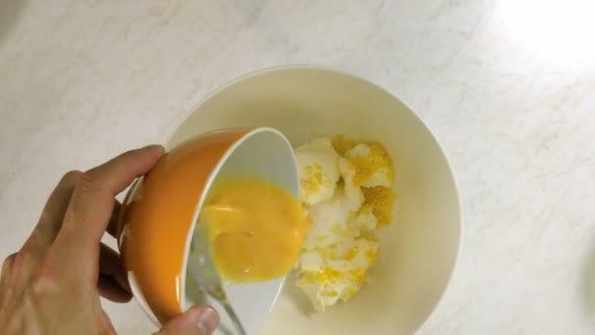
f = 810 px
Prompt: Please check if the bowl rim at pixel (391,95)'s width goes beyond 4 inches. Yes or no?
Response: yes

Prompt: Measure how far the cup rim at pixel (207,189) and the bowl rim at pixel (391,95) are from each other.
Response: 18.6 centimeters

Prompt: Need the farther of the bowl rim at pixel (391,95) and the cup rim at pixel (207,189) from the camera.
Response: the bowl rim

